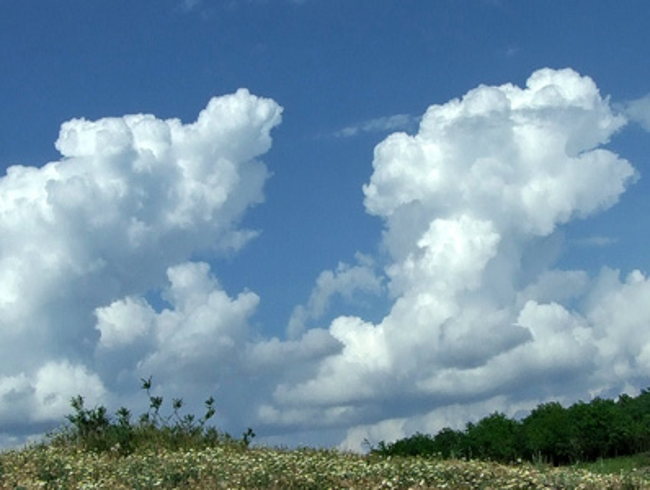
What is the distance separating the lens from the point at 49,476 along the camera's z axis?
17269mm

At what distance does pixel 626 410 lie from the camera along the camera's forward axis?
1672 inches

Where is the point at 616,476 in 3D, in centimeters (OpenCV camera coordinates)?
(541, 429, 2007)

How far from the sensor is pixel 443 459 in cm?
2189

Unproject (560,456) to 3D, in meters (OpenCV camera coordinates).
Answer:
(8.38, 7.52, 38.47)

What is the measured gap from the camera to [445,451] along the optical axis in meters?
29.9

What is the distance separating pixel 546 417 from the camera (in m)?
40.6

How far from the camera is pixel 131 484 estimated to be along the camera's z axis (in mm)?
16350

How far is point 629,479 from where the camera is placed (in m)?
18.9

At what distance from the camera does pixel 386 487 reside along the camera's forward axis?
55.8 ft

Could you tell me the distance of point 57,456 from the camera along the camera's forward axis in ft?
66.2
